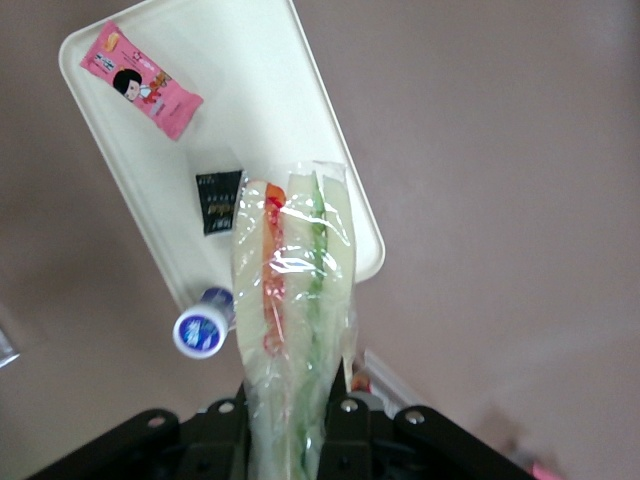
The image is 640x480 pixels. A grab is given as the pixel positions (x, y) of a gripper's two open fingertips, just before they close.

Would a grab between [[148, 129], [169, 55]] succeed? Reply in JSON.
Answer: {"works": true}

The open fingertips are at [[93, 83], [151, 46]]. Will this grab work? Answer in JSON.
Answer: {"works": true}

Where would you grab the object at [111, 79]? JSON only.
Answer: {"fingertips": [[131, 109], [167, 58]]}

